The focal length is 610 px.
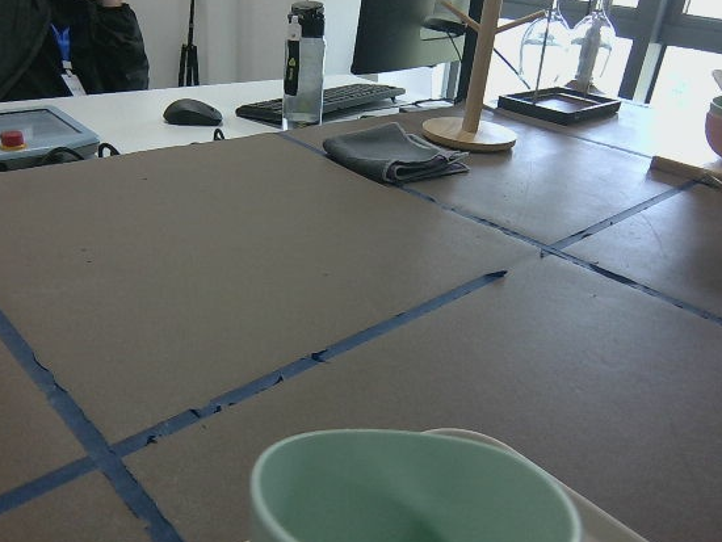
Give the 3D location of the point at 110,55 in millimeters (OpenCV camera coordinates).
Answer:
(-596, -514, 1441)

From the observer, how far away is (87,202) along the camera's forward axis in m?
0.53

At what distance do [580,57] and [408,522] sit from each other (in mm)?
1147

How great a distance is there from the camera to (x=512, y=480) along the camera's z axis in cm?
14.8

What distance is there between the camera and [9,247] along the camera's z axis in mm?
443

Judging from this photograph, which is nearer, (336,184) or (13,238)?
(13,238)

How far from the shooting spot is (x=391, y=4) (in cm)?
100.1

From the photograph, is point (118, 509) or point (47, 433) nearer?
point (118, 509)

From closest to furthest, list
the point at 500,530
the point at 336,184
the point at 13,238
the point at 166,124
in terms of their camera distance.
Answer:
the point at 500,530 < the point at 13,238 < the point at 336,184 < the point at 166,124

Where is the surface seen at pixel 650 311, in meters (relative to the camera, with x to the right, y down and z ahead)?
(0.213, 0.030, 0.454)

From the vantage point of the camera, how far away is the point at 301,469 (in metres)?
0.15

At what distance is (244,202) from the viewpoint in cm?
56.4

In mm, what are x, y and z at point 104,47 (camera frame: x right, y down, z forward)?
(-609, -530, 1433)

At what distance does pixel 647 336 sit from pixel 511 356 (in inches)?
4.29

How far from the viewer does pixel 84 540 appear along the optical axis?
0.779 feet

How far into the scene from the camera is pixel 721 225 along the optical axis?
636 mm

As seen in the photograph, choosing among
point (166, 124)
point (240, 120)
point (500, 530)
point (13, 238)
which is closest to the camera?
point (500, 530)

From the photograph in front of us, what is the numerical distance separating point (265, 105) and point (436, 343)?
96.0cm

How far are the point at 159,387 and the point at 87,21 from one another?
4.585ft

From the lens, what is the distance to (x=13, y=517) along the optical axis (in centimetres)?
24.2

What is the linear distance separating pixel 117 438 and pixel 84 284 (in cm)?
15.7

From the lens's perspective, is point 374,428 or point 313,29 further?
point 313,29

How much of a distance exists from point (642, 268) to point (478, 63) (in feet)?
1.24
